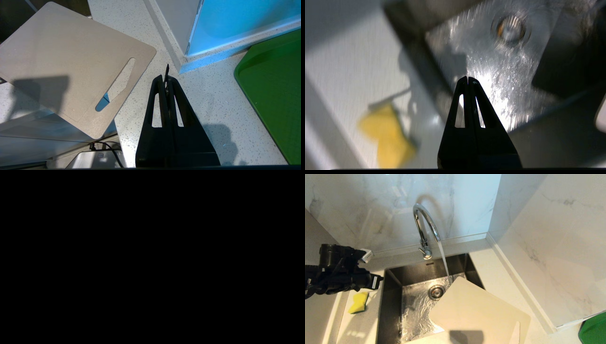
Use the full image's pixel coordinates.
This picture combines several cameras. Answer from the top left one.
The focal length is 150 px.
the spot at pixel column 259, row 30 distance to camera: 0.326 m.
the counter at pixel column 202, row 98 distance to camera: 0.342 m.
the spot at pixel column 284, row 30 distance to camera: 0.336 m.
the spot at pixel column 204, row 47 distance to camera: 0.313 m.
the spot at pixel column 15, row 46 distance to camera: 0.416 m.
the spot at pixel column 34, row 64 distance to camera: 0.393 m.
